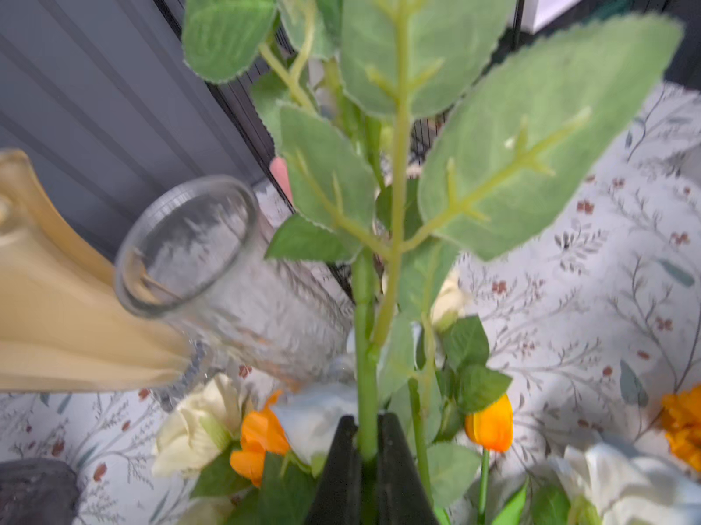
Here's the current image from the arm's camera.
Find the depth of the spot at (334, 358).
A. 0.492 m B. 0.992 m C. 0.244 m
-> C.
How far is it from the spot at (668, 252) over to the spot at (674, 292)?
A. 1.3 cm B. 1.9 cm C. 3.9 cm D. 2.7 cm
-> C.
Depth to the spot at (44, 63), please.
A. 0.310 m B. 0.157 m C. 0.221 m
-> A.
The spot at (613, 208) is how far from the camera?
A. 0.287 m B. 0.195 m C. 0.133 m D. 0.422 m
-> A.
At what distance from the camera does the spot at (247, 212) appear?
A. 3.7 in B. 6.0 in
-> B.
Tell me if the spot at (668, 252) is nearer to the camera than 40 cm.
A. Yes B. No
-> A.
